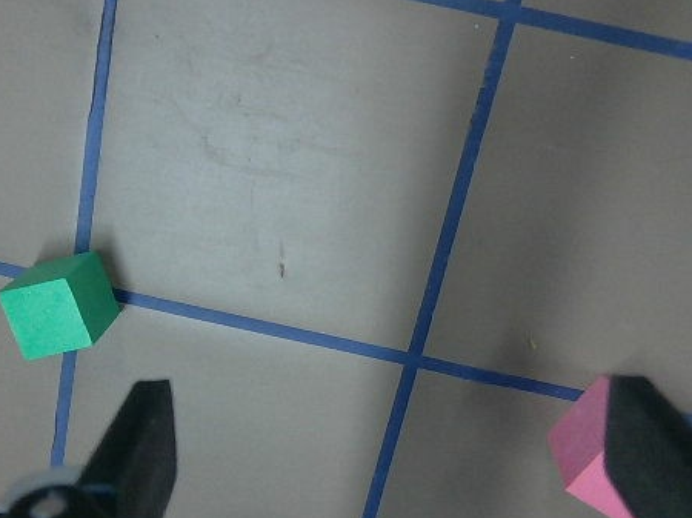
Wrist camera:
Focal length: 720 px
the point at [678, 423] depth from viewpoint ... 0.124 m
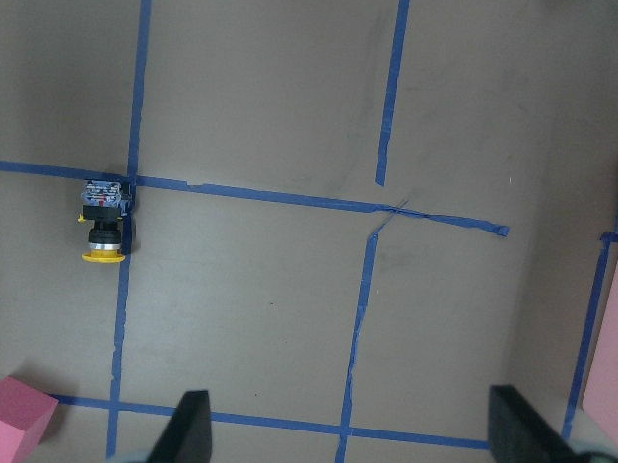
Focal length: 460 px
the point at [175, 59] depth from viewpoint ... 0.438 m
